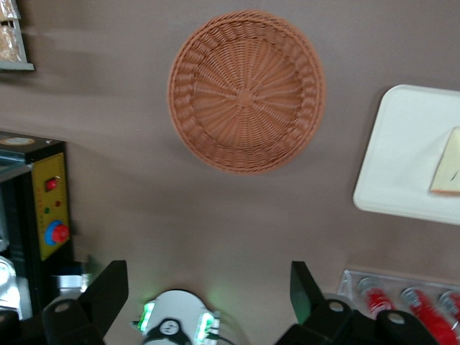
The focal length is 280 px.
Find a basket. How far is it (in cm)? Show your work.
Position in the image: (246, 89)
Endpoints: (225, 14), (267, 170)
Span in pixels = sqrt((267 - 225)^2 + (170 - 14)^2) = 162 px
Physical span: about 29.1 cm
Distance = focal length * physical span / span in pixels = 280 * 29.1 / 162 = 50.3 cm
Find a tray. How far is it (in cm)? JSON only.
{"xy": [403, 159], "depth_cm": 57.8}
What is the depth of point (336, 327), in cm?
9.3
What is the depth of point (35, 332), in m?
0.098
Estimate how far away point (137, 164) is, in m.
0.640
